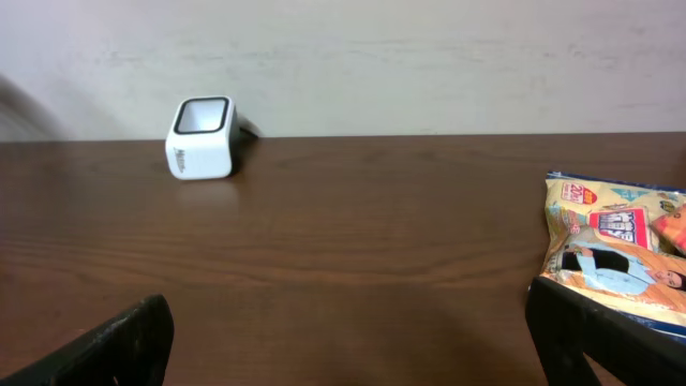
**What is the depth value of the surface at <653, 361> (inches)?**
2.3

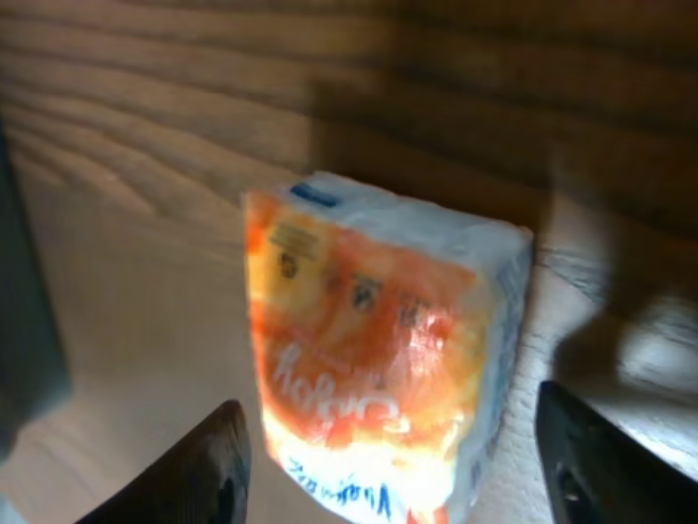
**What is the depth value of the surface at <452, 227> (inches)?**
3.1

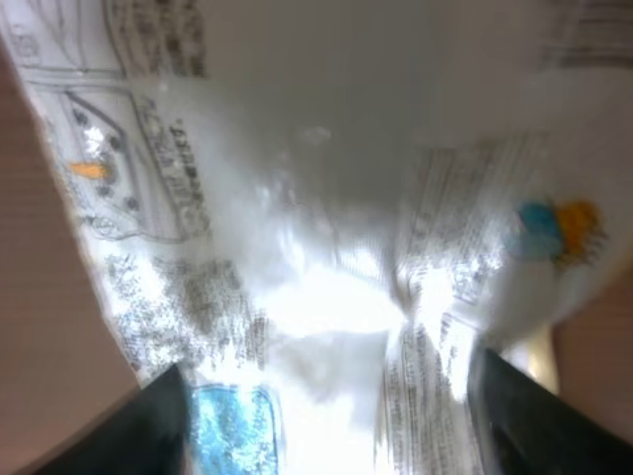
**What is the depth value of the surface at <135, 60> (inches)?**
3.4

